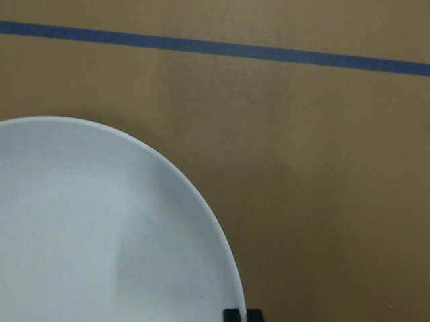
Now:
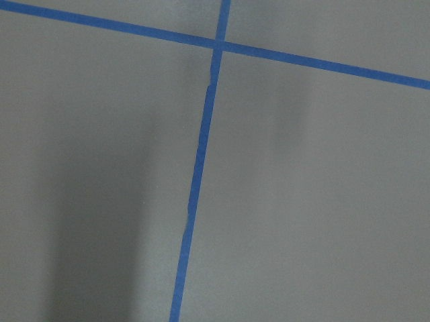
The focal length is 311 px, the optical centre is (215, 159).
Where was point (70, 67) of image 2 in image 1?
[232, 116]
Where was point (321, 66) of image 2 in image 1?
out of view
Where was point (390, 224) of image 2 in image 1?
out of view
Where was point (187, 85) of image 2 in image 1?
[409, 132]
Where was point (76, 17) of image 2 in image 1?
[236, 47]
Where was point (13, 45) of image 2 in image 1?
[150, 91]
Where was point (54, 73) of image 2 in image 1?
[209, 126]
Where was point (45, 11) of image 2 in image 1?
[193, 42]
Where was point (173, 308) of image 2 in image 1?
out of view
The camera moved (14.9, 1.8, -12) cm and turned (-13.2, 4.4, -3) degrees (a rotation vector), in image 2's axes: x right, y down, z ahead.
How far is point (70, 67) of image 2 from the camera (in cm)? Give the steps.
Match in image 1: (232, 116)
Lens distortion: small
Corrected for the turn = (232, 116) rotated by (13.2, -4.4, 3) degrees = (213, 40)
Disparity in x = 213 − 70 = 143 px
Pixels from centre = 213 − 215 = -2 px
Depth = (focal length × move right − pixels from centre × move ahead) / disparity = (311 × 14.9 − (-2) × (-12)) / 143 = (4633.9 − 24) / 143 = 4609.9 / 143 = 32.2 cm
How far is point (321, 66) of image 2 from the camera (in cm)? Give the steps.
Match in image 1: out of view, so can't triangulate
Depth ≈ 34.6 cm
